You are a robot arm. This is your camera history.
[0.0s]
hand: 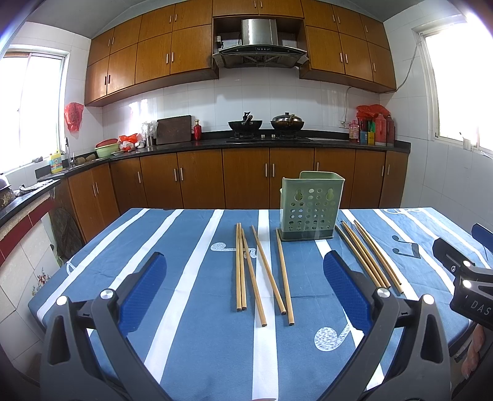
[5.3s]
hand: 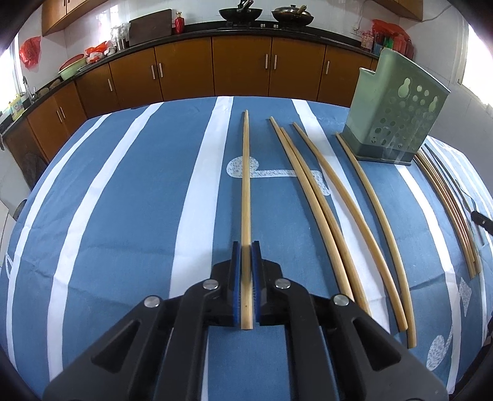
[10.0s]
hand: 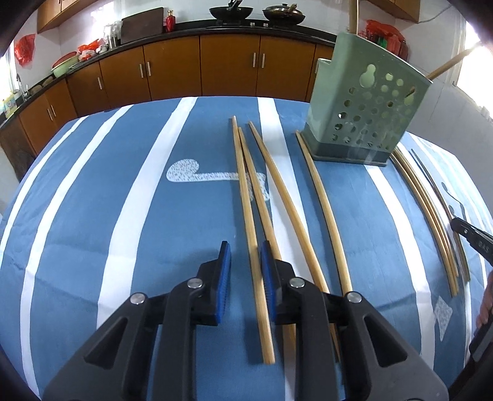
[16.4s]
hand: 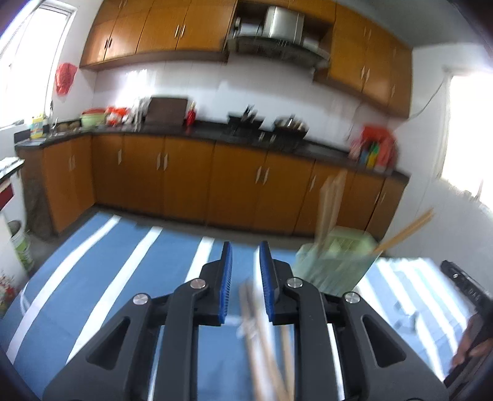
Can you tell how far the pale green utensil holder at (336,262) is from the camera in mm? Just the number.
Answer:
243
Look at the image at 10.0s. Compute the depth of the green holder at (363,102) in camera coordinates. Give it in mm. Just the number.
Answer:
141
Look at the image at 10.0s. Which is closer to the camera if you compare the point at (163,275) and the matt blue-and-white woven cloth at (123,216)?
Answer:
point at (163,275)
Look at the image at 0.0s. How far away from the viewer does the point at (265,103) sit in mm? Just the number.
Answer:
1847
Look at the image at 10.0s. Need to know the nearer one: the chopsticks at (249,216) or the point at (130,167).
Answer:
chopsticks at (249,216)
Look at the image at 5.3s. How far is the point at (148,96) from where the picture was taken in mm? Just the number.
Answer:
1099
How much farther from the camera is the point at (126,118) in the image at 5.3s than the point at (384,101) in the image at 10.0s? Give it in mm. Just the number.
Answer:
133
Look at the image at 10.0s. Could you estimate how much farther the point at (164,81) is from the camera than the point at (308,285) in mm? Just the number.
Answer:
952
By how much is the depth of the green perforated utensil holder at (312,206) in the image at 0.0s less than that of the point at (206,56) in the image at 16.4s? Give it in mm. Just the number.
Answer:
931
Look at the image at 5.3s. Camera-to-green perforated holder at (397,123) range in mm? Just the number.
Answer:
157
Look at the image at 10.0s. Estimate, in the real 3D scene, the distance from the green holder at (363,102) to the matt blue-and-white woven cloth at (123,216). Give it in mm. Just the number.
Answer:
250
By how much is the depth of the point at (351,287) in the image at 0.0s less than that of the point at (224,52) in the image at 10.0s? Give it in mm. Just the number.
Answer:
850
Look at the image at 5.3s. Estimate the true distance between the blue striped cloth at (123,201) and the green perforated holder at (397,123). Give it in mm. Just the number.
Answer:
316
